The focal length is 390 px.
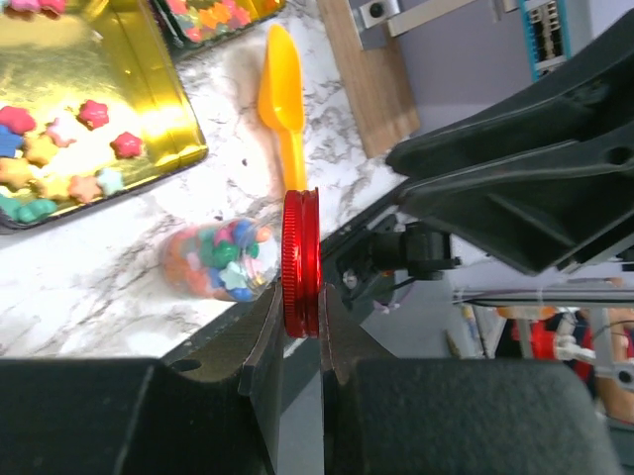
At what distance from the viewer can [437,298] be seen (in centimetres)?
84.3

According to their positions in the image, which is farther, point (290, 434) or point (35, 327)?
point (290, 434)

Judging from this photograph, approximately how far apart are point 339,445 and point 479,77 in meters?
0.818

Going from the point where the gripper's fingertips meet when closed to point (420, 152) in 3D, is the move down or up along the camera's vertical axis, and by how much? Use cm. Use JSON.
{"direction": "up", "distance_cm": 6.0}

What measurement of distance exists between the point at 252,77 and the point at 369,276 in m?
0.341

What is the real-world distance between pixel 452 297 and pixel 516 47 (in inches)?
20.79

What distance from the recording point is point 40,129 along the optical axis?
296 millimetres

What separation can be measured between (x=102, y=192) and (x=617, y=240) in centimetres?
35.1

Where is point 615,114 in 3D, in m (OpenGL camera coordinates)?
(0.129, 0.056, -0.168)

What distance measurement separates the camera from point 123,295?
341 millimetres

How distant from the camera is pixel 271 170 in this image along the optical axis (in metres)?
0.493

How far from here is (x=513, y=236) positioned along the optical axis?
182 millimetres

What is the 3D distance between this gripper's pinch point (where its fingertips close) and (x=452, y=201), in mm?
73

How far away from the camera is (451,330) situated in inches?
34.94

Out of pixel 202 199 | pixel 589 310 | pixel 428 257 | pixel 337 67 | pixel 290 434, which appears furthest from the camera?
pixel 589 310

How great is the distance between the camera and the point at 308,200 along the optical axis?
0.482 feet

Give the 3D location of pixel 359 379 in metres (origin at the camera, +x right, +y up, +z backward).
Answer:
(0.004, -0.013, -0.036)

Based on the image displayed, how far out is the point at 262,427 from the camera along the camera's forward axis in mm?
81

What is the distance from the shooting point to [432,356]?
0.804m

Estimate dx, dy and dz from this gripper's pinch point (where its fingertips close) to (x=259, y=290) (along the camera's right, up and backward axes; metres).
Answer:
(-0.045, -0.022, -0.180)

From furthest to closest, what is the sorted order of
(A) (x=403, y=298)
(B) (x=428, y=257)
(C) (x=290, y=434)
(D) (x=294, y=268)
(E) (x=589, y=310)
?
1. (E) (x=589, y=310)
2. (A) (x=403, y=298)
3. (B) (x=428, y=257)
4. (C) (x=290, y=434)
5. (D) (x=294, y=268)

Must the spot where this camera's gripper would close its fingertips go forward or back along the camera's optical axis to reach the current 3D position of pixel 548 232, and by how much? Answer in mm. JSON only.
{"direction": "forward", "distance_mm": 23}

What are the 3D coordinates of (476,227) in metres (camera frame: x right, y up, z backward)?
(0.071, 0.007, -0.176)

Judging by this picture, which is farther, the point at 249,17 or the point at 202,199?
the point at 249,17

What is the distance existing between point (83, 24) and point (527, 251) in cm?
38.2

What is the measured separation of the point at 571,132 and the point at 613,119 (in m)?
0.016

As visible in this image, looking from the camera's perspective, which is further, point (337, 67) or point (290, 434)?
point (337, 67)
